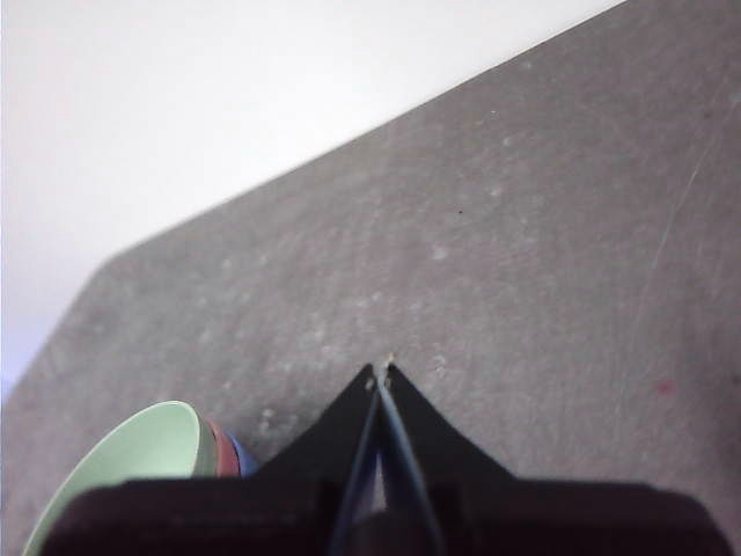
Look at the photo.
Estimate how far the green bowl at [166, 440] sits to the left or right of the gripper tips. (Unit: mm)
left by 164

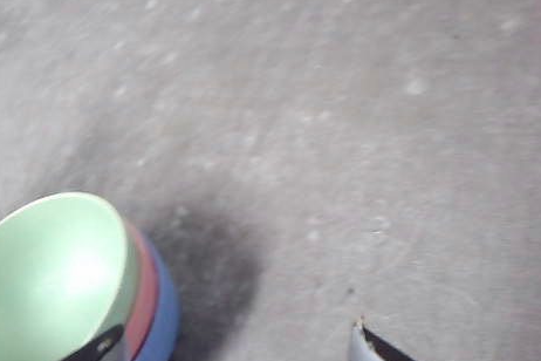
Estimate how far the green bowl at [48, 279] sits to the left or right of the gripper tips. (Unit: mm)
left by 141

